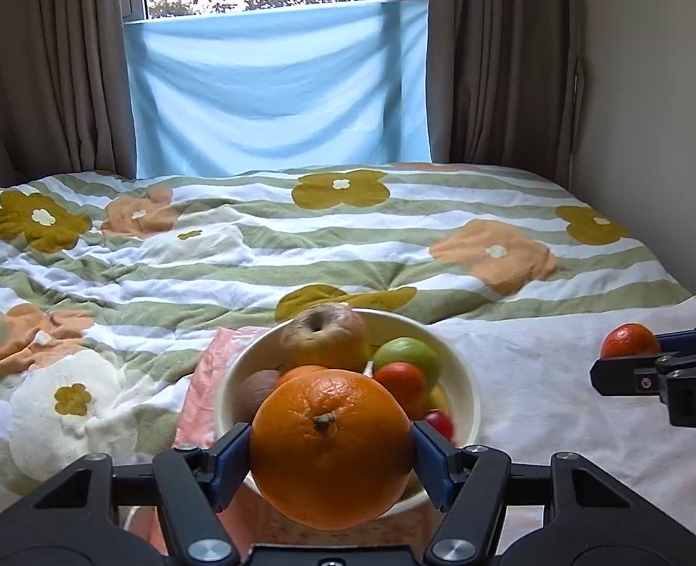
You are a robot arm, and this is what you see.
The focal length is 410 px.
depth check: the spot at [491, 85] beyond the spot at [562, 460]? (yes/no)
Yes
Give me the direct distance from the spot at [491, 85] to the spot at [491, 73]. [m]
0.04 m
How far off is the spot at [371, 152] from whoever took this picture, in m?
1.57 m
